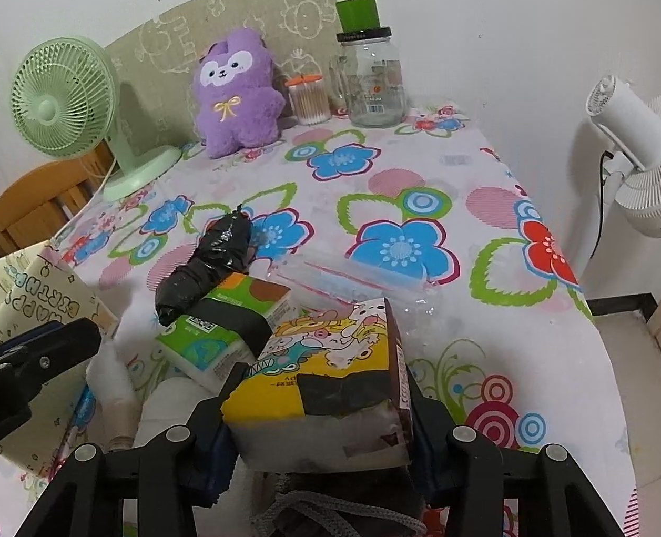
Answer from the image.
1. Which has the larger distance to the camera, the yellow cartoon tissue pack located at x=322, y=381 or the spot at x=135, y=235?
The spot at x=135, y=235
2. Quick sanity check: the spot at x=320, y=380 more than 60 mm out from the camera?
Yes
3. Which one's further back, the spot at x=250, y=520 or the spot at x=492, y=309?
The spot at x=492, y=309
4. how far away is the spot at x=41, y=270 from the camera in this shot
Roughly is fine.
160 mm
5. How far apart are the yellow cartoon tissue pack located at x=322, y=381 and the spot at x=158, y=308 in real space, point to point? Roughly is fine.
164 mm
6. Compare the grey drawstring pouch located at x=322, y=523 with the spot at x=158, y=308: which one is closer to the camera?
The grey drawstring pouch located at x=322, y=523
7. What's the camera's distance to the spot at x=536, y=224? Roughly is fine.
224 mm
8. Find the distance between the spot at x=135, y=235 and the grey drawstring pouch located at x=322, y=523. Roughly is fine.
376 mm
